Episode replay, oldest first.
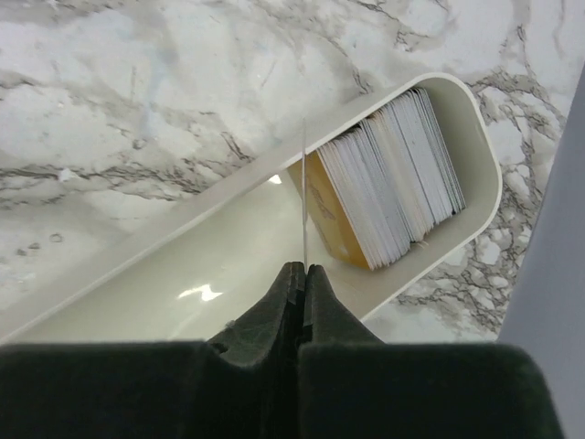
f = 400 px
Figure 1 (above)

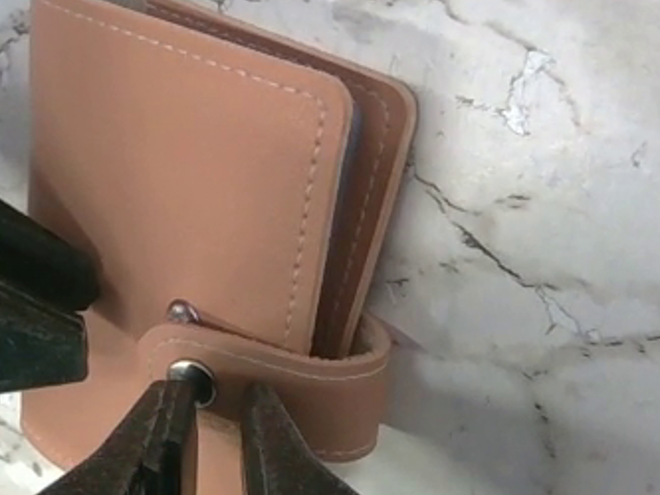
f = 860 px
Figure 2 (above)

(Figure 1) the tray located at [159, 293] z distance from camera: 0.260m.
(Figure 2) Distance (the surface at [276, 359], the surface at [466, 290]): 0.033m.
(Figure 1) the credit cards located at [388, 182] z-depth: 0.236m.
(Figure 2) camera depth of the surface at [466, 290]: 0.141m.
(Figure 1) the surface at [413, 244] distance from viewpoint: 0.248m.
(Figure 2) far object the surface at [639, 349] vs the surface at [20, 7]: The surface at [20, 7].
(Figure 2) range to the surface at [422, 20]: 0.133m.
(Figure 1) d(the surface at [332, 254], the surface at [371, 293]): 0.053m.
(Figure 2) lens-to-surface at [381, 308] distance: 0.151m.
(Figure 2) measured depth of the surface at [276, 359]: 0.143m.
